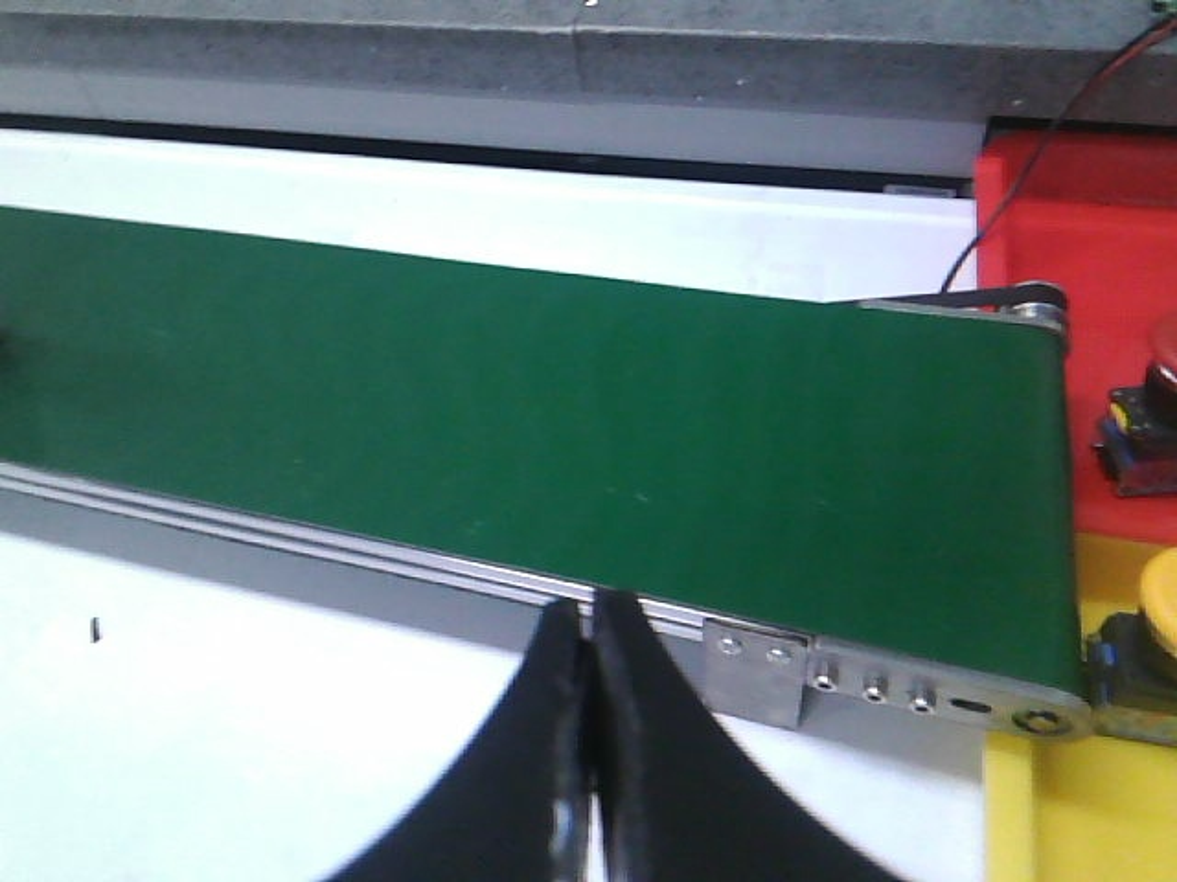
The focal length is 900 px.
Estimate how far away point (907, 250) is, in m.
0.495
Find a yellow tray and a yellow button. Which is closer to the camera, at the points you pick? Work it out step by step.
Yellow tray: at (1085, 809), depth ≈ 30.5 cm
Yellow button: at (1159, 579), depth ≈ 27.4 cm
Depths: 27.4 < 30.5
Closer: yellow button
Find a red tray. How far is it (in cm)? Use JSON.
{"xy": [1089, 228], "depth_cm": 48.6}
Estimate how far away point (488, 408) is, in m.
0.360
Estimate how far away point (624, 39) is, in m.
0.490
